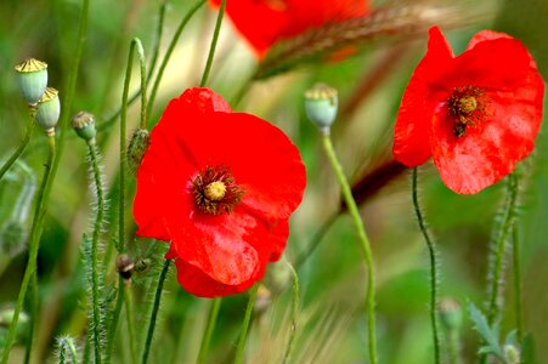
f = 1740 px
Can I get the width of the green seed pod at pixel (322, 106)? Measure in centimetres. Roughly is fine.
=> approx. 1 cm
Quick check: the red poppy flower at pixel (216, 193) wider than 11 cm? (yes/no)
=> no
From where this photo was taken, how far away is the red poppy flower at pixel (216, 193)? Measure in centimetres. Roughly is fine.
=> approx. 55 cm
